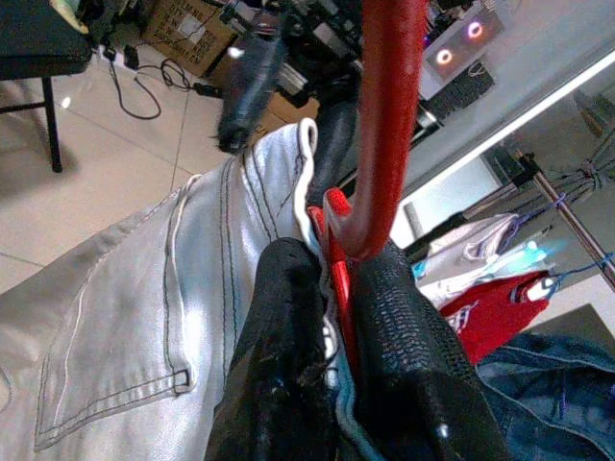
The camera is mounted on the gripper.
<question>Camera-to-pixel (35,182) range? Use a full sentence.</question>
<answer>Pixel (35,182) sits 95.3 centimetres from the camera.</answer>
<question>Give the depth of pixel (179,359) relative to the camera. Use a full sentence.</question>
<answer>From the viewpoint of this photo, pixel (179,359) is 12.5 centimetres away.</answer>
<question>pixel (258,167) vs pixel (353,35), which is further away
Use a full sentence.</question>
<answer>Out of pixel (258,167) and pixel (353,35), the one further from the camera is pixel (353,35).</answer>
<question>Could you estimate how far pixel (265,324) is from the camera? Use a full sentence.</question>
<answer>Pixel (265,324) is at a depth of 6.6 centimetres.</answer>
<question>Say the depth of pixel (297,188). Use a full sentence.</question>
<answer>Looking through the camera, pixel (297,188) is about 10.8 centimetres away.</answer>
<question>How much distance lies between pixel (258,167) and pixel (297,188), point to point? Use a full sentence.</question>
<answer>The segment joining pixel (258,167) and pixel (297,188) has a length of 3.5 centimetres.</answer>
